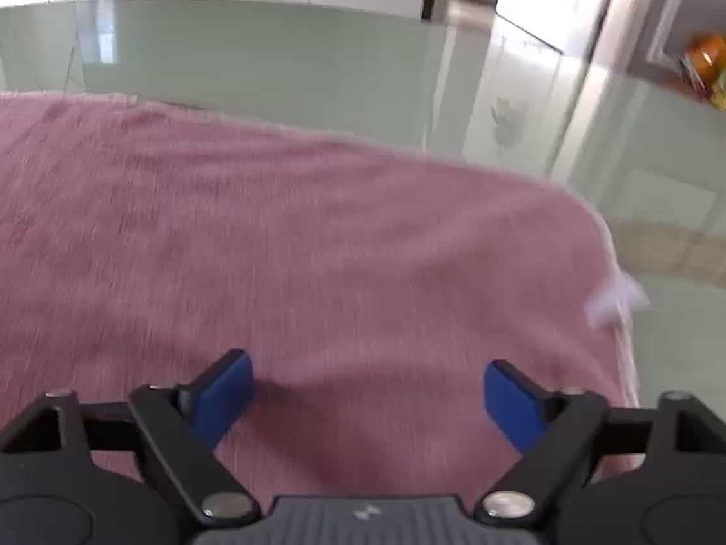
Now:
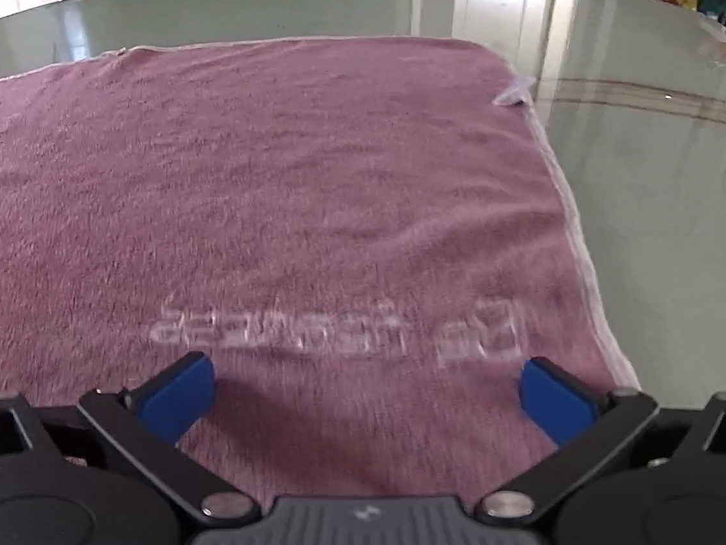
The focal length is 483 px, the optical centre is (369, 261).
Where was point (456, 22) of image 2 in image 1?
[480, 123]
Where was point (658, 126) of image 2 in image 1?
[696, 307]
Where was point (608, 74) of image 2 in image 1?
[648, 221]
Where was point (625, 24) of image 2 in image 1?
[673, 141]
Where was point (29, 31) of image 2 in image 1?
[15, 38]
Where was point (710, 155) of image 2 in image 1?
out of view
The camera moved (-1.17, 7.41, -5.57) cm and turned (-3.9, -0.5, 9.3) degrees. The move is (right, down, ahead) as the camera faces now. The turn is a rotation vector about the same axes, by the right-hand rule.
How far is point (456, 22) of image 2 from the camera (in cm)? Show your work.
In image 1: (480, 123)
Lens distortion: too large to triangulate
Depth by eye ≈ 37.2 cm
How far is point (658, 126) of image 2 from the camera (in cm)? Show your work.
In image 1: (696, 307)
Lens distortion: too large to triangulate
Depth by eye ≈ 28.3 cm
